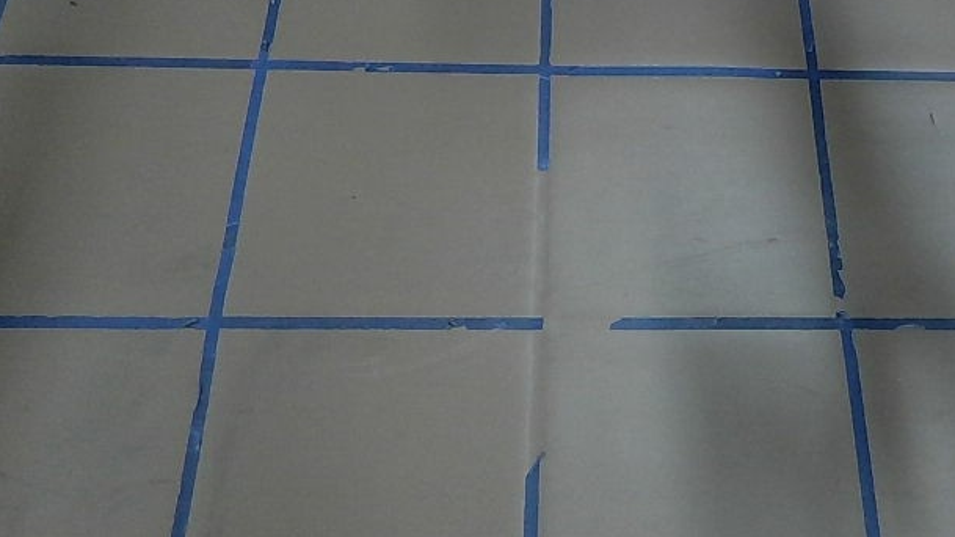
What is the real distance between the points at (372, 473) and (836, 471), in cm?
34.0
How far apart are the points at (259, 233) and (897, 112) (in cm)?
55.0
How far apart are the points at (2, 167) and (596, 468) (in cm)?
54.9
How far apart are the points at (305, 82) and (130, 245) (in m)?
0.20
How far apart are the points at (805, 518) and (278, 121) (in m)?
0.54
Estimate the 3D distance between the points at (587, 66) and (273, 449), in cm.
40.9
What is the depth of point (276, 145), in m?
0.92
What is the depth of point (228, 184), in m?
0.90
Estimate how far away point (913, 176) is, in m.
0.94
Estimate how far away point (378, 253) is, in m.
0.88
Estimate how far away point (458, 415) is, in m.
0.81
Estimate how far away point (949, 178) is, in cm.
93.7
